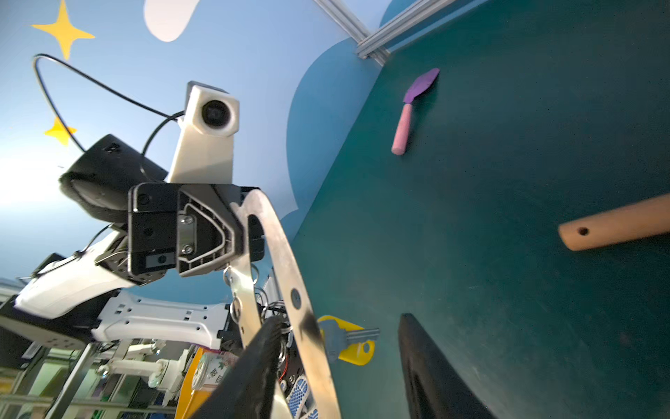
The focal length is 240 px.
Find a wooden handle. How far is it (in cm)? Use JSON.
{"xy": [605, 227], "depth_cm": 18.4}
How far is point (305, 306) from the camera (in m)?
0.095
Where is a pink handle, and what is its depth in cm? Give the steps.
Pixel: (403, 125)
Edges: (397, 154), (407, 103)
Span in the image = √((407 - 397)² + (154 - 103)²) = 52 px
Actual span ≈ 10.6 cm
Distance from the camera = focal length · actual span / span in the image = 240 · 10.6 / 52 = 48.9 cm
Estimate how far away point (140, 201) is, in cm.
16.6
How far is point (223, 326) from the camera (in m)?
0.431
